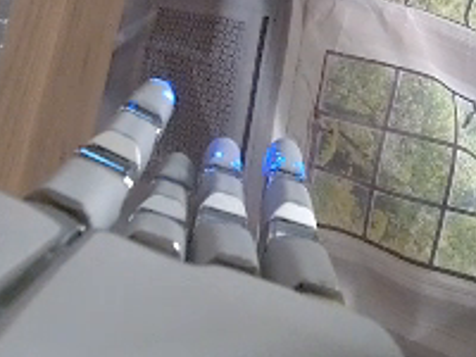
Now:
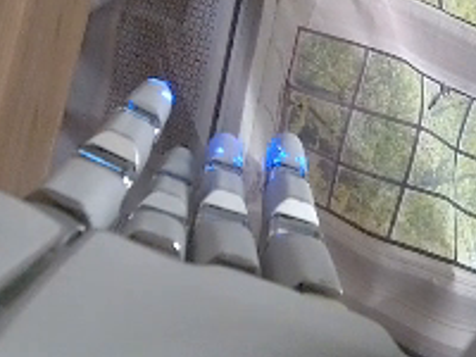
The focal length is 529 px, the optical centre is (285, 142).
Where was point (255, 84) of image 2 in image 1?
[284, 112]
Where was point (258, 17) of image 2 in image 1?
[284, 44]
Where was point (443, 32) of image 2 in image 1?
[472, 49]
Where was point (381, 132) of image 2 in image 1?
[417, 152]
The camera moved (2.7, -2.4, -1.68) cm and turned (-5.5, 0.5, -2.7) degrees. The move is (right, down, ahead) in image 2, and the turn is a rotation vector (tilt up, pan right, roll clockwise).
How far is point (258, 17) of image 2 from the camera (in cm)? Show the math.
Same point in image 1: (284, 44)
Lens distortion: small, but non-square pixels can throw off triangulation
Estimated depth ≈ 53.0 cm
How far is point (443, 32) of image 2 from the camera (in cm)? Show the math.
Same point in image 1: (472, 49)
Lens distortion: small, but non-square pixels can throw off triangulation
Estimated depth ≈ 54.0 cm
